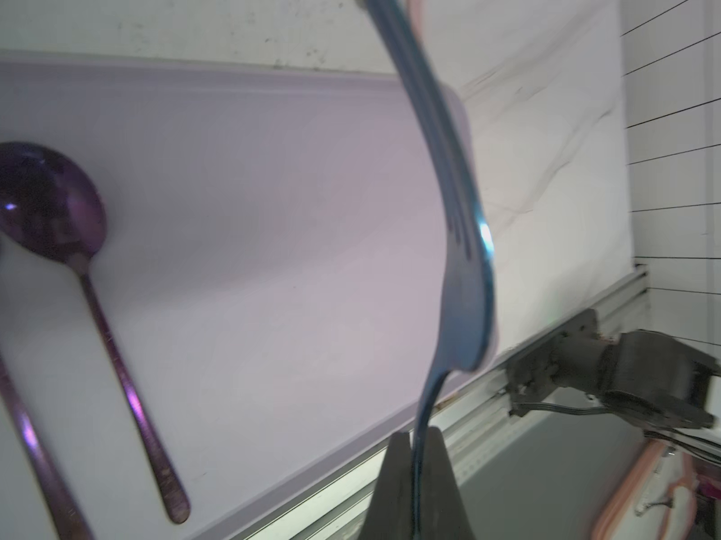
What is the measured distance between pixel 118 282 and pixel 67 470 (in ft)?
0.321

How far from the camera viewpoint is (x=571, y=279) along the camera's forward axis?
413mm

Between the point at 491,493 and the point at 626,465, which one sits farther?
the point at 626,465

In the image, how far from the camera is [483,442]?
1.116 ft

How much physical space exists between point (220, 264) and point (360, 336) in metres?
0.118

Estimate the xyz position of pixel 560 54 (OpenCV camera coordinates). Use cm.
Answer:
(26.4, -26.7, 36.8)

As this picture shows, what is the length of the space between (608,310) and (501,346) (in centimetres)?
27.9

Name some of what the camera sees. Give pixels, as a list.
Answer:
- blue fork (467, 279)

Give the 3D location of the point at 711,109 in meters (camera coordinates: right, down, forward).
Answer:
(0.516, -0.223, 0.381)

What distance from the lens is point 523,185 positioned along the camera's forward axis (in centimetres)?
34.9

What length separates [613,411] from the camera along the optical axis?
28.7cm

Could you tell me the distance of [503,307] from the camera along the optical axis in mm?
344

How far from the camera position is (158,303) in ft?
0.651

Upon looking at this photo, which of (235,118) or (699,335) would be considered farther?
(699,335)

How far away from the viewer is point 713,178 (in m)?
0.403

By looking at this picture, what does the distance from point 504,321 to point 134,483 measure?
0.347m

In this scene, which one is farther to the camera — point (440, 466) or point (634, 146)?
point (634, 146)

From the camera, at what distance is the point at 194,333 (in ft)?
0.680
